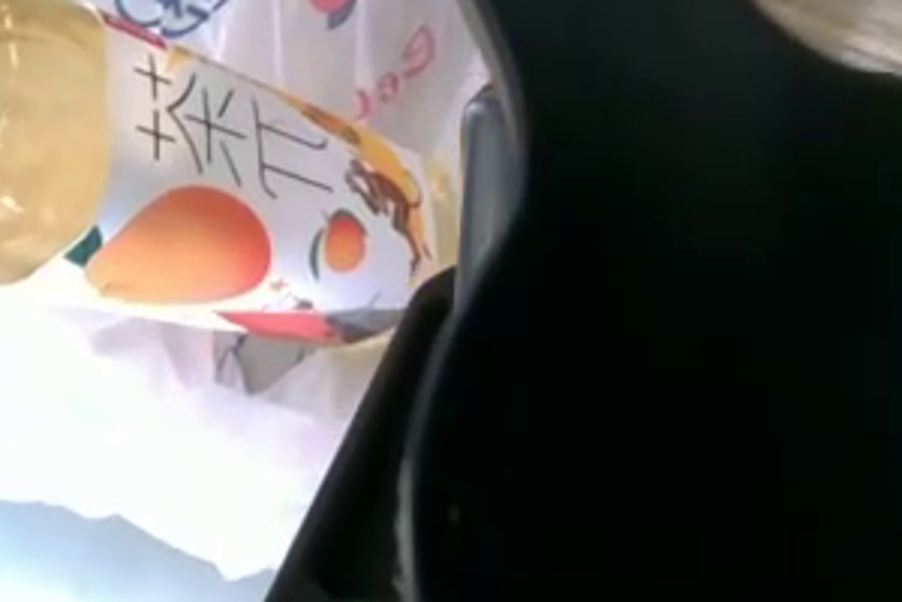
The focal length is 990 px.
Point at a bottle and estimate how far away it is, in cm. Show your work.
Position in the image: (88, 170)
Edge pixels: (33, 286), (121, 23)
Span in pixels = √((121 - 33)² + (286 - 23)²) = 277 px
Physical span ≈ 6.3 cm
Depth = focal length × physical span / span in pixels = 990 × 6.3 / 277 = 22.5 cm
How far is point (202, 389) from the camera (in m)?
0.348
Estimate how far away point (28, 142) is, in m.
0.209
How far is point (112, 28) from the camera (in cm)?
22.5
